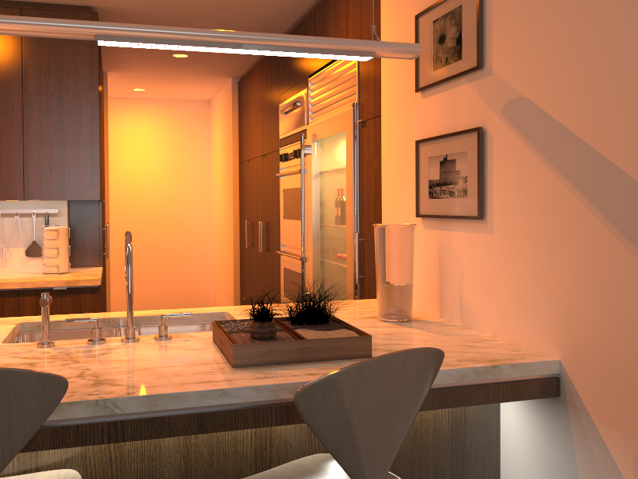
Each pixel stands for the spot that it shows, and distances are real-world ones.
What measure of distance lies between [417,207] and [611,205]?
3.52ft

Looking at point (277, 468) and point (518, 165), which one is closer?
point (277, 468)

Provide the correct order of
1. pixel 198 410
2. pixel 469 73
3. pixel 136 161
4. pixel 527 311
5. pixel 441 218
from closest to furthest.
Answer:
1. pixel 198 410
2. pixel 527 311
3. pixel 469 73
4. pixel 441 218
5. pixel 136 161

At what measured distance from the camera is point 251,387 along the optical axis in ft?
5.33

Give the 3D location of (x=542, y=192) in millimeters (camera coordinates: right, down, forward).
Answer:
(626, -133, 1919)

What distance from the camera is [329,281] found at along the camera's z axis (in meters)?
4.00

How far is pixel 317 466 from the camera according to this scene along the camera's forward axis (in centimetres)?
177

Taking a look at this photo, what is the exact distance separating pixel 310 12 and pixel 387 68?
148cm

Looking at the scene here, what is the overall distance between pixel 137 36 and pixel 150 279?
6413 mm

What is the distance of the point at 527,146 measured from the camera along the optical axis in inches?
78.0

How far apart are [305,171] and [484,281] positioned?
2329mm

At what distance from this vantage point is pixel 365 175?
3.37 meters

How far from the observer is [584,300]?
1.76 metres

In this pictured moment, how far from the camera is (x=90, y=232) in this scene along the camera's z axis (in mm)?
4751

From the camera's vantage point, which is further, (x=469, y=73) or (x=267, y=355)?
(x=469, y=73)

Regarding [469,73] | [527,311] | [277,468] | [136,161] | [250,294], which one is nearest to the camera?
[277,468]

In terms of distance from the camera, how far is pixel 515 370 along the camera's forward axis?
1.82 m

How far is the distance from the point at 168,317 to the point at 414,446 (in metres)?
0.86

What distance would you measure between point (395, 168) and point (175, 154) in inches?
225

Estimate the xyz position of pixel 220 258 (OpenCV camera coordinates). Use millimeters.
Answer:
(-1107, 207, 7730)

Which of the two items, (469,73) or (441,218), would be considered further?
(441,218)

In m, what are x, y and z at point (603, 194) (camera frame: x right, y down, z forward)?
(0.70, -0.11, 1.68)

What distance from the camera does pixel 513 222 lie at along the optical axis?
206 cm
